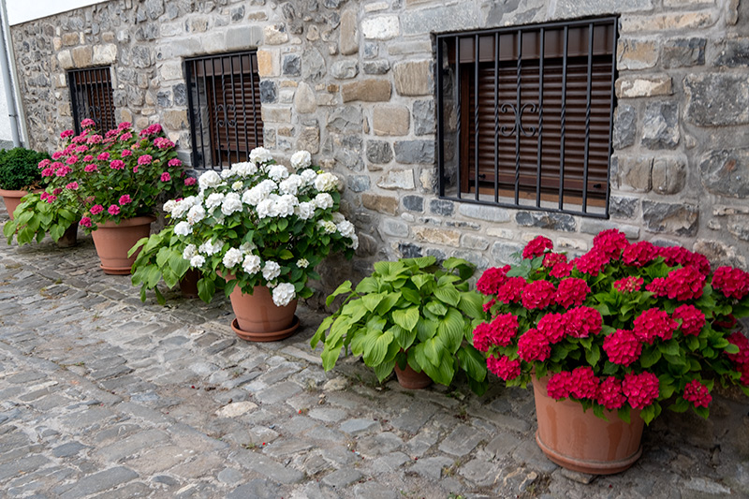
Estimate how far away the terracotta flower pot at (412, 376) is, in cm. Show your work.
Edge pixels: (394, 366), (430, 385)
True size ≈ 22.1 cm
Size in pixels = √((430 - 394)² + (385 - 366)²) = 41 px
Focal length ≈ 640 px
Distance from the camera = focal length · true size / size in pixels = 640 · 22.1 / 41 = 345.0 cm
